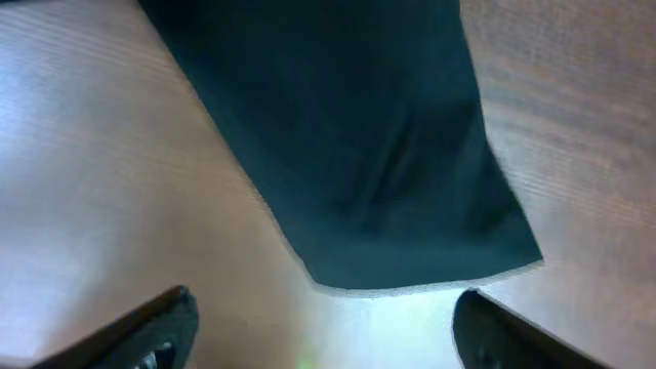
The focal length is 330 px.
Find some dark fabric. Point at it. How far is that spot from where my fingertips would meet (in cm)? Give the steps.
Where the fingertips would meet: at (324, 305), depth ≈ 9.5 cm
Dark fabric: at (333, 80), depth ≈ 14.0 cm
Ahead = object depth - fingertip depth = 14.0 - 9.5 = 4.5 cm
Right of the fingertips ≈ 0.4 cm
Down from the fingertips ≈ -7.8 cm
Straight-line distance = sqrt(ahead^2 + right^2 + down^2) = sqrt(4.5^2 + 0.4^2 + (-7.8)^2) = 9.0 cm
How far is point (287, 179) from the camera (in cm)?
16.7
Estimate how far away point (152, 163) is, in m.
0.17
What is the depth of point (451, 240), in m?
0.19
